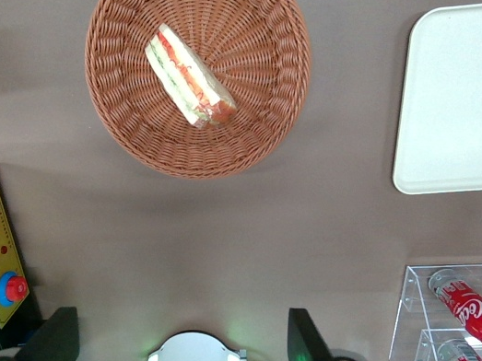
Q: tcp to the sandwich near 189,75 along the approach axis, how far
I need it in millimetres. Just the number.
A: 291
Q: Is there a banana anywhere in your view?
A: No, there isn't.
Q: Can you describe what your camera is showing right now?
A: A wrapped sandwich lies in a round wicker basket on a grey-brown surface, with a pale tray at the upper right, red cans in a clear holder at the lower right, and a red button on a yellow box at the left.
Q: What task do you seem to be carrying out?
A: You seem to be moving a packaged food item between a basket and a tray, though the direction isn't clear.
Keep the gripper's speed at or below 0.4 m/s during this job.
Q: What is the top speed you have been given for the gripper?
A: The gripper's top speed is 0.4 m/s.
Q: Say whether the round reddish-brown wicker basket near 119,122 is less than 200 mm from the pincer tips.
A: No
